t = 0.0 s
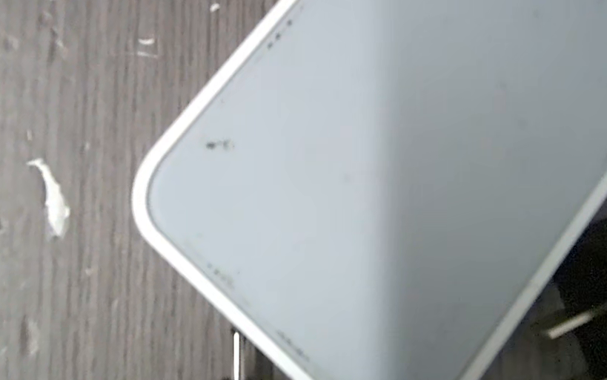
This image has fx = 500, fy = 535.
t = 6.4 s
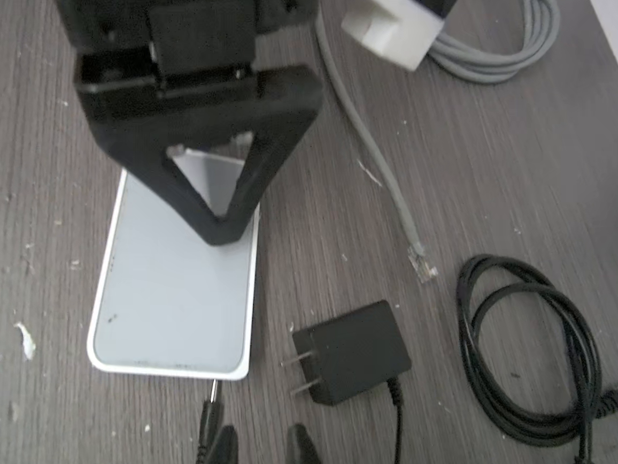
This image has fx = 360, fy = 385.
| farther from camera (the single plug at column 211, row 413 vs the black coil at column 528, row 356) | the black coil |
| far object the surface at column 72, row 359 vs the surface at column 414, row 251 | the surface at column 414, row 251 |
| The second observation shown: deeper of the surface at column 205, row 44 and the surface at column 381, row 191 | the surface at column 381, row 191 |
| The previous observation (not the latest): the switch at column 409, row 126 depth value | 5 inches |
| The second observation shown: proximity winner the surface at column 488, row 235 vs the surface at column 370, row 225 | the surface at column 370, row 225 |
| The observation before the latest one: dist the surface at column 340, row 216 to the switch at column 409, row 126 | 1 inch |
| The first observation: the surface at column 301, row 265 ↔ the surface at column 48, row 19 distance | 3 inches |
